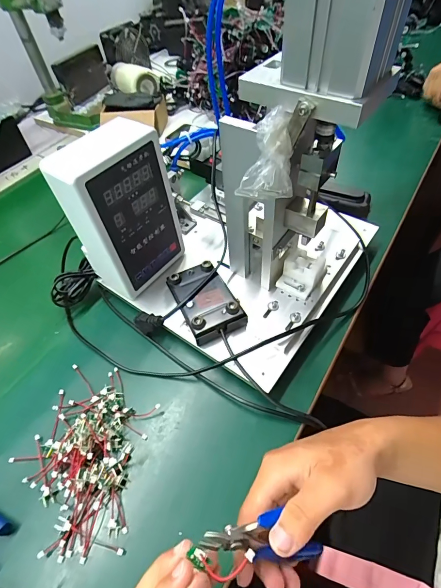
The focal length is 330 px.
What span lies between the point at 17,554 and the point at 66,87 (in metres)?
0.830

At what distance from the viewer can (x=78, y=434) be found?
330 millimetres

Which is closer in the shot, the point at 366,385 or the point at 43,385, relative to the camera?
the point at 43,385

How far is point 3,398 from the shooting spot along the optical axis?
383 millimetres

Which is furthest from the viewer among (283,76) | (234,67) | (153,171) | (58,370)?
(234,67)

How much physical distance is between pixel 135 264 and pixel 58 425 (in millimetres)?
196

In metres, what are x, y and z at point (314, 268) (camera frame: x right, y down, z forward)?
(0.112, -0.031, 0.391)

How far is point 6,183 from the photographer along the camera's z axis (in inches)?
26.94

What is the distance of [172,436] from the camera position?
34.4 centimetres

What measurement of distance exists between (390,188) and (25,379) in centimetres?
69.5

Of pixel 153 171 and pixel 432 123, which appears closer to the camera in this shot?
pixel 153 171

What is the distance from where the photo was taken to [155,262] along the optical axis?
1.405ft

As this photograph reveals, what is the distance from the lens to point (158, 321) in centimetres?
38.8

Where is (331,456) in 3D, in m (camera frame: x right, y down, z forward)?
(0.080, 0.116, 0.235)

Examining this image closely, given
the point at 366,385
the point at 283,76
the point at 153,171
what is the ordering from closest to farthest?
the point at 283,76, the point at 153,171, the point at 366,385

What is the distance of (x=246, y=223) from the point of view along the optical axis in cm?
38.0

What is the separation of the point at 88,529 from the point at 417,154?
0.843m

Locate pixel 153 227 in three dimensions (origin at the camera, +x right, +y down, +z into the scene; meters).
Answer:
(-0.081, -0.081, 0.398)

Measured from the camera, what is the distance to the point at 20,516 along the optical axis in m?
0.309

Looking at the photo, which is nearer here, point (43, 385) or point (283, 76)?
point (283, 76)

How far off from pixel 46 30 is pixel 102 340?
73.7 centimetres

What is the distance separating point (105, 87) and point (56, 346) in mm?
692

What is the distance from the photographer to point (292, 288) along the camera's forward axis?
0.403 m
